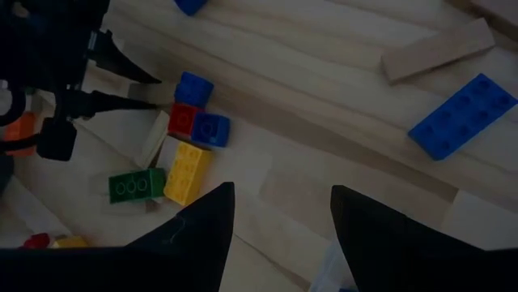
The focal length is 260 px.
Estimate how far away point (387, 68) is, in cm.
22.4
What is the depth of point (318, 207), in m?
0.25
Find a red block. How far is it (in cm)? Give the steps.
Position in the image: (184, 112)
Endpoints: (181, 134), (188, 106)
Size in pixels = √((188 − 181)² + (134 − 106)²) = 29 px
Real size ≈ 3.2 cm
Depth = focal length × real size / size in pixels = 260 × 3.2 / 29 = 28.7 cm
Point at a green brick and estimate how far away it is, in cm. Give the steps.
Position in the image: (137, 186)
Endpoints: (135, 172), (138, 199)
Size in pixels = √((138 − 135)² + (199 − 172)²) = 27 px
Real size ≈ 3.0 cm
Depth = focal length × real size / size in pixels = 260 × 3.0 / 27 = 28.9 cm
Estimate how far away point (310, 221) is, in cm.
25.1
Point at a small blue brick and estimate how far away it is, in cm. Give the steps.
Position in the image: (482, 101)
Endpoints: (448, 99), (476, 134)
Size in pixels = √((476 − 448)² + (134 − 99)²) = 45 px
Real size ≈ 3.2 cm
Depth = focal length × real size / size in pixels = 260 × 3.2 / 45 = 18.5 cm
